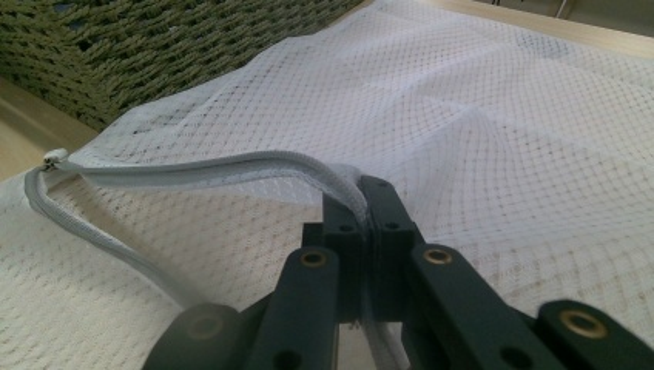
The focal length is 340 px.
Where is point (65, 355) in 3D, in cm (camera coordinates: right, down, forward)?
(-10.9, 7.1, 13.9)

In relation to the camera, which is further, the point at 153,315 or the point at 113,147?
the point at 113,147

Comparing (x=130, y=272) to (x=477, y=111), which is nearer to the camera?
(x=130, y=272)

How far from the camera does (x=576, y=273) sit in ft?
0.508

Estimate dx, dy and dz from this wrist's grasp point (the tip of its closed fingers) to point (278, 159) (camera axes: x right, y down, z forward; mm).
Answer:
(-29, -17, 31)

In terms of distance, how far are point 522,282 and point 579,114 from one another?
170 mm

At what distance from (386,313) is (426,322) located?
16 mm

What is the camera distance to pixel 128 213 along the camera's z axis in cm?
18.6

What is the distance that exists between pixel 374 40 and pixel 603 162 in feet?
0.710

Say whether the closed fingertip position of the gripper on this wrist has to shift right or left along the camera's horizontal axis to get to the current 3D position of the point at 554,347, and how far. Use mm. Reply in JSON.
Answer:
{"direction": "right", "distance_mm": 28}

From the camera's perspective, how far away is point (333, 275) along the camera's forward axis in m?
0.066

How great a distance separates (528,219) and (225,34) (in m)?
0.247

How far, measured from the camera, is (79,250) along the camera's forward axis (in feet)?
0.559

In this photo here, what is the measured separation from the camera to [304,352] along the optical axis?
0.158ft

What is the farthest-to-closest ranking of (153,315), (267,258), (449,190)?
(449,190) → (267,258) → (153,315)

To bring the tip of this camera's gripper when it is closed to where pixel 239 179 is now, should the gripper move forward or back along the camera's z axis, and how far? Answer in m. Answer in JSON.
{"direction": "forward", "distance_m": 0.059}

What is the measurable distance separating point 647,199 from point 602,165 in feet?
0.095

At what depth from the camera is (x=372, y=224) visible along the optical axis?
0.279 ft

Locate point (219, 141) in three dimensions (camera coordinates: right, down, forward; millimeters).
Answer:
(-72, -29, 226)

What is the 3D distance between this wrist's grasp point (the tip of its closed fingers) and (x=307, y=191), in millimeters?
73

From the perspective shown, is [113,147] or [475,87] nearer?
[113,147]

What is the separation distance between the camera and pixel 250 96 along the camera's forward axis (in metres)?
0.255

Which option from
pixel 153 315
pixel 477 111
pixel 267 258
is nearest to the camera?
pixel 153 315

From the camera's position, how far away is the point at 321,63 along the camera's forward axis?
295 mm

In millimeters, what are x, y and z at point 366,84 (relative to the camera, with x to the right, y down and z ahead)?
(33, -83, 277)

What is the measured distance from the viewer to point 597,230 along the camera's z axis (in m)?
0.173

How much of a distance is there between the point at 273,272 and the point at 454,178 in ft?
0.390
